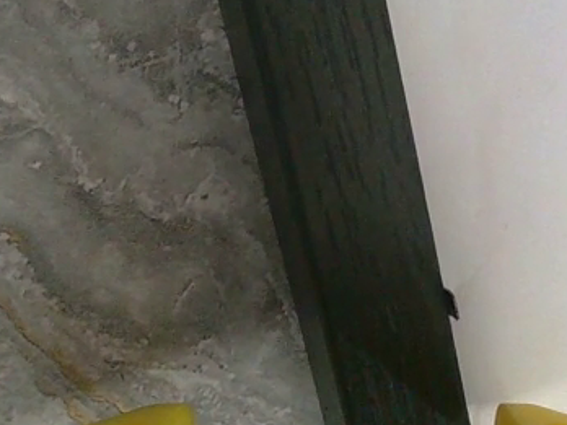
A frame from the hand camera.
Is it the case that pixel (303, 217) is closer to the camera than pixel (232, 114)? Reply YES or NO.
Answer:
YES.
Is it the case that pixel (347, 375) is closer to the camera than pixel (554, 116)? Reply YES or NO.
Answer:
YES.
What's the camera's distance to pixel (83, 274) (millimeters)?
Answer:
105
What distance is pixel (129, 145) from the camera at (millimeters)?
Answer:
103
